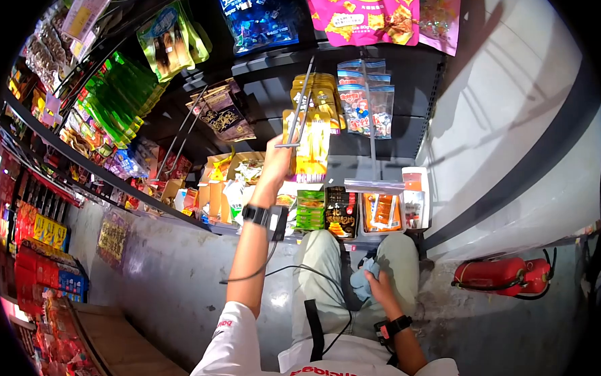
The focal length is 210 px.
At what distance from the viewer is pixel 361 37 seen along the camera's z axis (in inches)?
8.74

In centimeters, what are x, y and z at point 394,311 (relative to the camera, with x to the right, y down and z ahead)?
(24.9, 32.2, 43.0)

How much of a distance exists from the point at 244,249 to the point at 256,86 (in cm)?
53.2

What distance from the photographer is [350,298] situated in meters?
0.808

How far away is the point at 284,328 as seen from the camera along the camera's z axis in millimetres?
855

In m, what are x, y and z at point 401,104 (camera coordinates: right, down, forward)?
(0.333, -0.280, 0.589)

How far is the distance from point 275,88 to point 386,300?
71.3 centimetres

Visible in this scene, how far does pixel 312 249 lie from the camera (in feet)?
2.099

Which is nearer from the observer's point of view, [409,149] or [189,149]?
[409,149]

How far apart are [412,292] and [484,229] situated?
297 millimetres

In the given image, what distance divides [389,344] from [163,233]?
4.886 ft

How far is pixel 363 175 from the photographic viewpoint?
886mm

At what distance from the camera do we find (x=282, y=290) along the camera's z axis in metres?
0.930

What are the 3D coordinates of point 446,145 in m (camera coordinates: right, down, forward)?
(0.480, -0.145, 0.548)

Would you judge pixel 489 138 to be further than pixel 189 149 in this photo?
No

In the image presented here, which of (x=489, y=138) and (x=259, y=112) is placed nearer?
(x=489, y=138)

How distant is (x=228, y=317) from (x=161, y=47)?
63.6 centimetres

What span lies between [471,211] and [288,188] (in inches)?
24.19

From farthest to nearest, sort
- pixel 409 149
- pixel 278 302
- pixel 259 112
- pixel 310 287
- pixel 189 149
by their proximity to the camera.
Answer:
pixel 189 149
pixel 278 302
pixel 409 149
pixel 259 112
pixel 310 287

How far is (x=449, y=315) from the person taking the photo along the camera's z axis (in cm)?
64.0

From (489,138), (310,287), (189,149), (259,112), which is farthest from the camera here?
(189,149)

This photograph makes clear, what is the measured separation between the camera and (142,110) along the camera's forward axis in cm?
49.7

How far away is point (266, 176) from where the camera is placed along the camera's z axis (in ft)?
1.291
